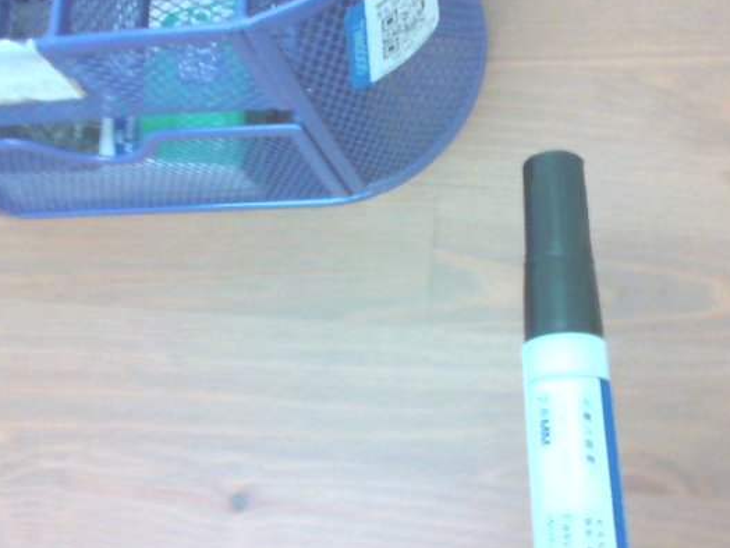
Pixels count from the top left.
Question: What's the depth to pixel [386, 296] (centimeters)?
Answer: It's 27.7 centimeters away.

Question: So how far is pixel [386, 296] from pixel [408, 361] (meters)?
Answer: Estimated: 0.023 meters.

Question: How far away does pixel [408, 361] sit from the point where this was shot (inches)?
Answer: 10.7 inches or so.

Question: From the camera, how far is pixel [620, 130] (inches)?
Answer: 10.7 inches.

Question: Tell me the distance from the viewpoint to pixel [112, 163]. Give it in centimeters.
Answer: That's 26.0 centimeters.

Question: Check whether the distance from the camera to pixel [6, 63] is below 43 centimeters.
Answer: yes

